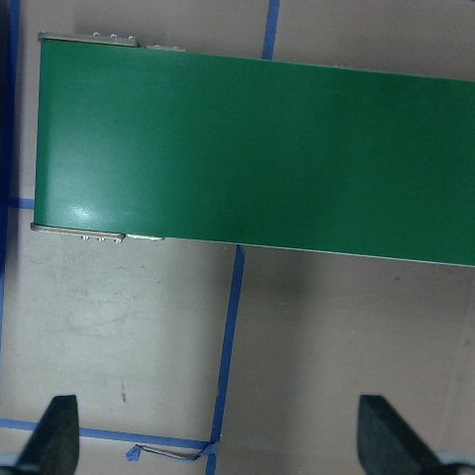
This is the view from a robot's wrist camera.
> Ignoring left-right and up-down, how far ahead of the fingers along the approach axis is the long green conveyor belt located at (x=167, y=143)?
Around 233 millimetres to go.
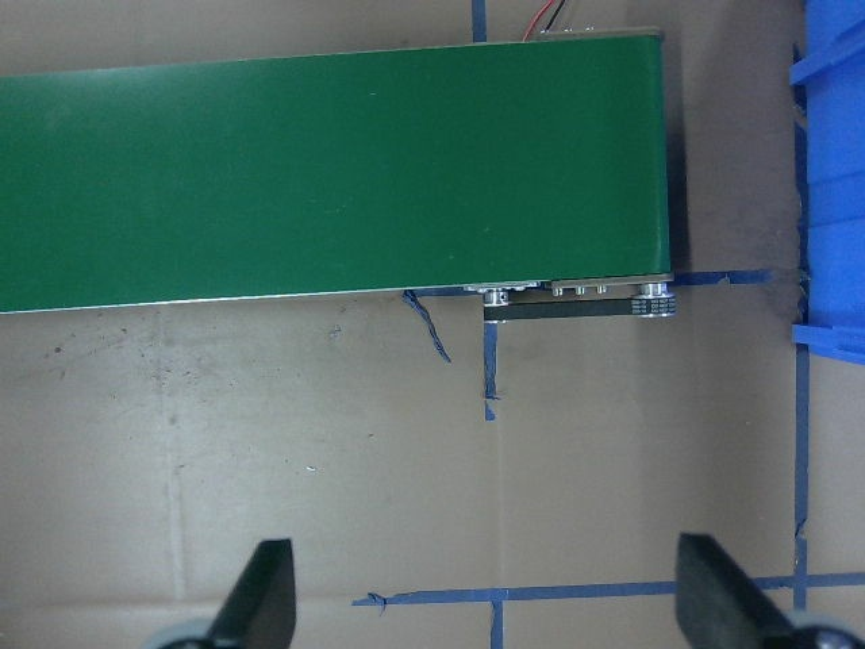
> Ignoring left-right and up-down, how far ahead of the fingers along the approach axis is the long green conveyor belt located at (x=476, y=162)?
Around 256 millimetres to go.
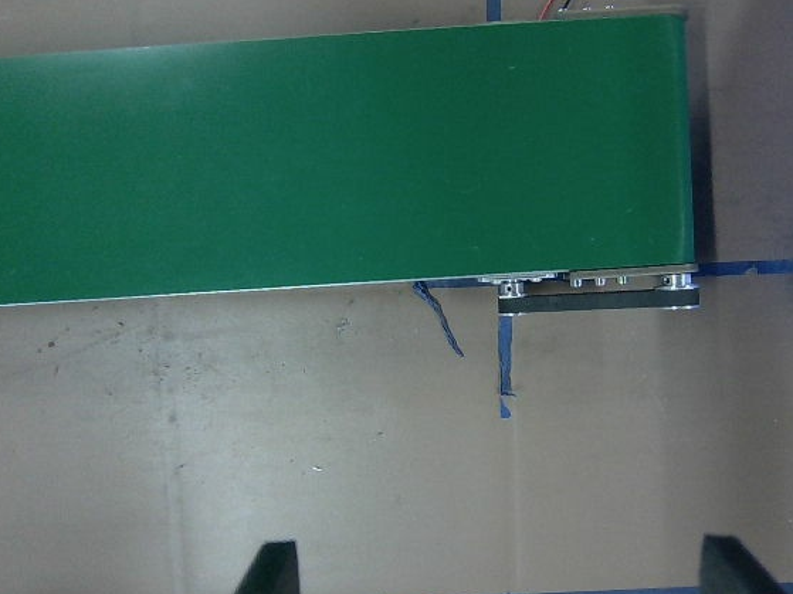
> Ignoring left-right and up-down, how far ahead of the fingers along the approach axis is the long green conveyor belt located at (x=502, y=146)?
Around 255 millimetres to go.
